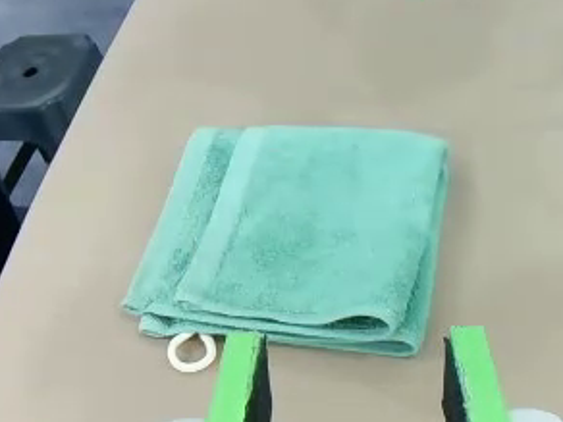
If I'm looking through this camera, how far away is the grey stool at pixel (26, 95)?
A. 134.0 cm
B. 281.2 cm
A.
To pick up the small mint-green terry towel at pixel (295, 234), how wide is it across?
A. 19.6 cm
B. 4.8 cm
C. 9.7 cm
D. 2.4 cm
A.
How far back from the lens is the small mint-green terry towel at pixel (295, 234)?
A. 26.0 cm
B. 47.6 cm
B.
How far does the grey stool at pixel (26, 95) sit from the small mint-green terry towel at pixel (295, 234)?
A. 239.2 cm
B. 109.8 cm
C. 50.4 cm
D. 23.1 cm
B.
